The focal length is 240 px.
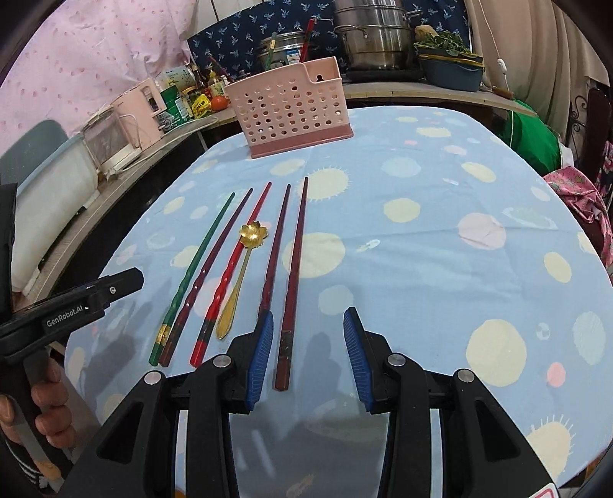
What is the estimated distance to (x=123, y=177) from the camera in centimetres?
41.3

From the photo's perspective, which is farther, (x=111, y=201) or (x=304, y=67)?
(x=111, y=201)

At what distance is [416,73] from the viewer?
0.570 meters

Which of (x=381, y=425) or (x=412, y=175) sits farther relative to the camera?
(x=412, y=175)

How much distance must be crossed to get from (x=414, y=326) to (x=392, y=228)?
9.2 centimetres

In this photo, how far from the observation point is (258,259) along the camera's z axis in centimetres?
21.2

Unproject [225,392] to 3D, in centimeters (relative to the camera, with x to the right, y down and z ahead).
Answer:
(-2.8, 4.5, 6.6)

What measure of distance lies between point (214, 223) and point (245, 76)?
1060 mm

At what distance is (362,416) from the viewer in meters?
0.108

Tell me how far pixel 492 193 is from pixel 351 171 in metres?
0.171

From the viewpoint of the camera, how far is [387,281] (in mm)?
163

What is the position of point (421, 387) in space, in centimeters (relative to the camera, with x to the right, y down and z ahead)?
(3.7, 4.2, 6.2)

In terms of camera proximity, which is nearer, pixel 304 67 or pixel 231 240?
pixel 231 240

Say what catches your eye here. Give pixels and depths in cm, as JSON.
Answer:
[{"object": "chopsticks", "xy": [293, 285], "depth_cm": 18.1}]

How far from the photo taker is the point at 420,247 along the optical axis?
0.175 meters

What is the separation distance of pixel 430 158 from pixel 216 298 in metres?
0.297

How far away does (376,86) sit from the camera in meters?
0.571

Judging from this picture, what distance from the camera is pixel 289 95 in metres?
0.307
